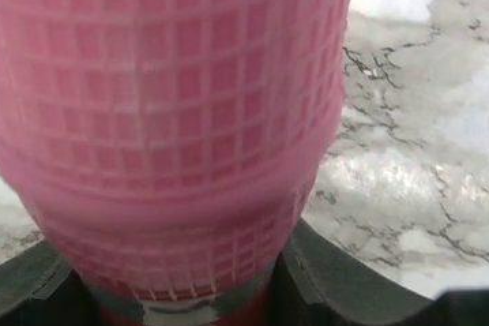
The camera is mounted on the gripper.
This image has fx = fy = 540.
From the fingertips, the distance to the microphone near 134,44 comes to 0.101 metres.
